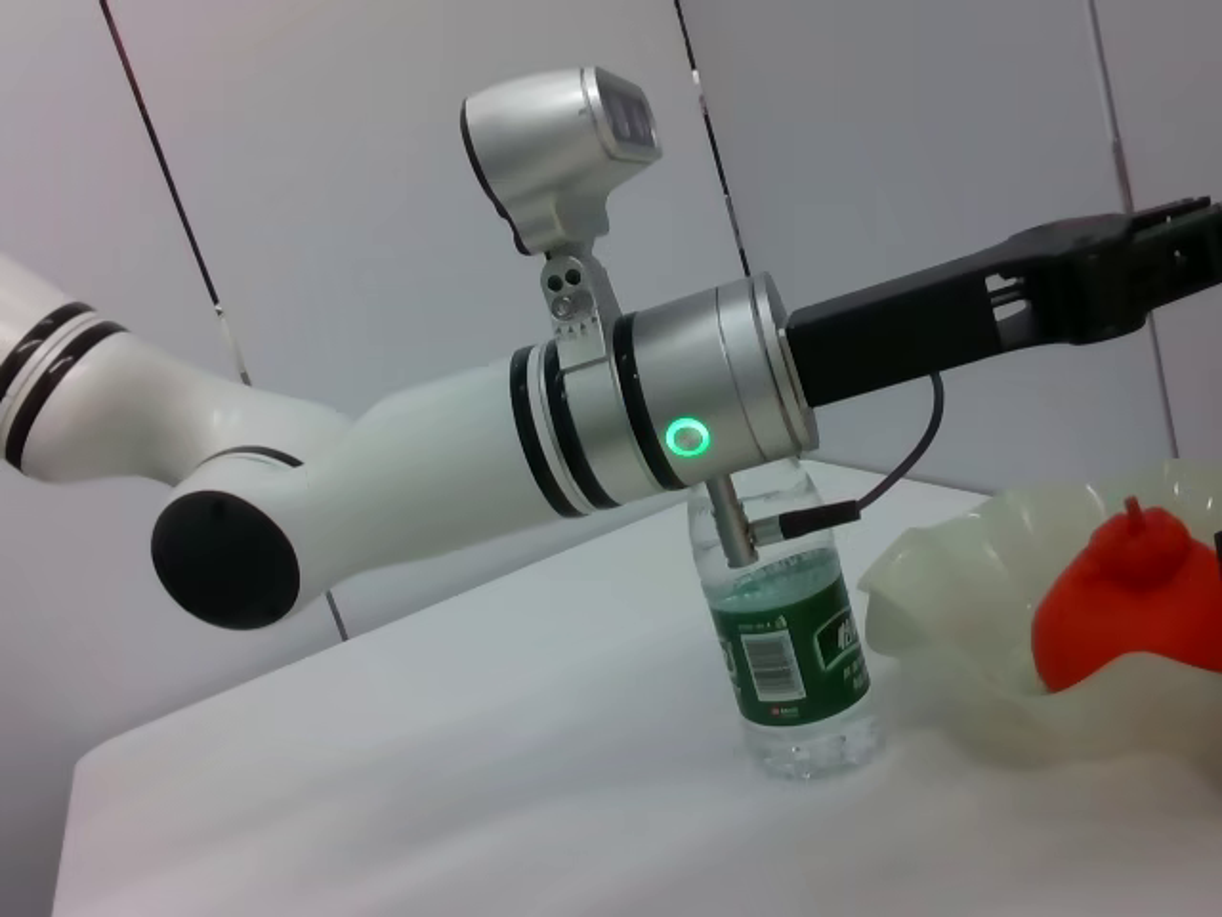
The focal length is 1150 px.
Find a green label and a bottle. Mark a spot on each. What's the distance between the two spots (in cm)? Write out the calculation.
Green label: at (795, 660), depth ≈ 47.9 cm
Bottle: at (783, 616), depth ≈ 47.5 cm
Gap in the image plane ≈ 1.9 cm
Depth gap = 47.9 − 47.5 = 0.4 cm
Straight-line distance = √(gap in the image plane² + depth gap²) = √(1.9² + 0.4²) = 1.9 cm
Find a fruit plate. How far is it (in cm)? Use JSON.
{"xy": [957, 591], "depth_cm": 56.1}
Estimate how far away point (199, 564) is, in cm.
40.4
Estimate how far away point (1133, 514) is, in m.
0.473
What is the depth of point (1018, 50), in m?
0.620
